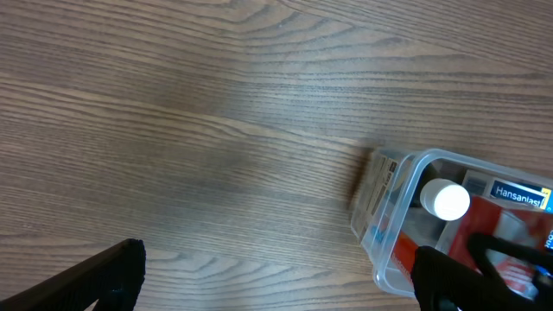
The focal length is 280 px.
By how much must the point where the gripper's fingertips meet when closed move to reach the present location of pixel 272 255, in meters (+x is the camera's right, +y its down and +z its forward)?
(-0.006, 0.084, 0.239)

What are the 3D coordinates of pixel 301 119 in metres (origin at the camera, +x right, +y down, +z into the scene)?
(0.025, -0.040, 0.308)

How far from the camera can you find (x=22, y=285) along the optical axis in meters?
0.308

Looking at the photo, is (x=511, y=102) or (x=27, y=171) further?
(x=511, y=102)

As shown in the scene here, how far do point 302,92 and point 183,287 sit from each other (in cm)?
26.4

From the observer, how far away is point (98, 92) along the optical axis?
11.01 inches

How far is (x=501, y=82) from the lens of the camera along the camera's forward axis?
326mm

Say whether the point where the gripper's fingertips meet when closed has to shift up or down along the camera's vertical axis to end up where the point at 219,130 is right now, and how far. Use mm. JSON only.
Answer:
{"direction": "up", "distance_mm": 61}

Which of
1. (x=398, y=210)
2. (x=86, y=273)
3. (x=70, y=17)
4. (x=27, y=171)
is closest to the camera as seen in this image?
(x=86, y=273)

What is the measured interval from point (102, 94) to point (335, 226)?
0.292 meters

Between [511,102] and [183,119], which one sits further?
[511,102]

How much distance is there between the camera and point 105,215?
304 millimetres

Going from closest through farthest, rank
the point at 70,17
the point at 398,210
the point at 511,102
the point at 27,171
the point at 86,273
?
the point at 86,273
the point at 398,210
the point at 70,17
the point at 27,171
the point at 511,102

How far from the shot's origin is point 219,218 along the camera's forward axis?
0.319m

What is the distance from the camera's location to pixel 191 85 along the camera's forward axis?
0.288 metres

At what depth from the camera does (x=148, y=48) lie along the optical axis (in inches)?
10.92

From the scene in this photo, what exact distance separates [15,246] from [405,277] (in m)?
0.401

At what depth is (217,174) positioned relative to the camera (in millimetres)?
309

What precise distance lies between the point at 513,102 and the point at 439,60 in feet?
0.366

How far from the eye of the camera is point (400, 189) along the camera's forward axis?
0.232 m

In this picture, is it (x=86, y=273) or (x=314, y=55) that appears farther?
(x=314, y=55)

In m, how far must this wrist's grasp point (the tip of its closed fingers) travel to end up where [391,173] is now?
0.193

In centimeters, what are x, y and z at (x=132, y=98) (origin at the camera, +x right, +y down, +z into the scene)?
(-14.8, -5.9, 28.4)

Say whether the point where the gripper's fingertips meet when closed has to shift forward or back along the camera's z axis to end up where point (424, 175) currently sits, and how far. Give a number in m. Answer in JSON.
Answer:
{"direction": "forward", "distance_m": 0.144}

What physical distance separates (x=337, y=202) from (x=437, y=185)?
0.130 m

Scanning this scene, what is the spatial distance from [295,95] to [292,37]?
5.9 cm

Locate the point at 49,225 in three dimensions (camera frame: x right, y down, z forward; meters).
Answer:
(-0.246, 0.074, 0.299)
